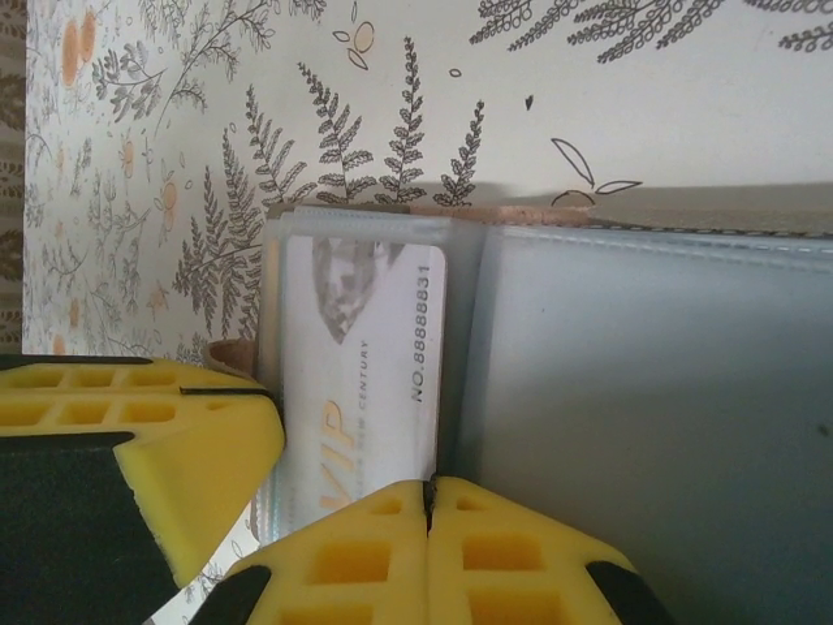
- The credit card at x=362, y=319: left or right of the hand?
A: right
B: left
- B
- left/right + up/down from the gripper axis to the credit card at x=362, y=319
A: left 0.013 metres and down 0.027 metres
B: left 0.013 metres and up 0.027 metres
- B
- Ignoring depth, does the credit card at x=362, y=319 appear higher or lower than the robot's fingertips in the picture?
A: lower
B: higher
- B
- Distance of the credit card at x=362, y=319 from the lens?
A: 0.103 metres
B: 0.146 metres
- A
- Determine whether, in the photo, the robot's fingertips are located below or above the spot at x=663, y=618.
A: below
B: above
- B
